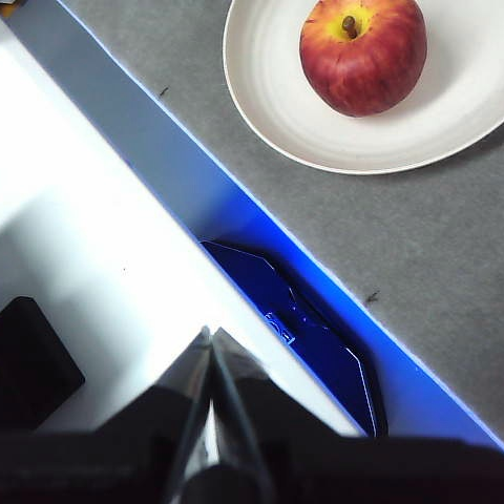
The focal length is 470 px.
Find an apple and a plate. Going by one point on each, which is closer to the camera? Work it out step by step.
Apple: pixel (362, 46), depth ≈ 25.0 cm
Plate: pixel (481, 72), depth ≈ 28.5 cm
Comparison: 25.0 < 28.5
Closer: apple
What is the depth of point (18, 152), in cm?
40.5
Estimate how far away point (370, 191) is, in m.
0.303
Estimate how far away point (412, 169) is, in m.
0.296
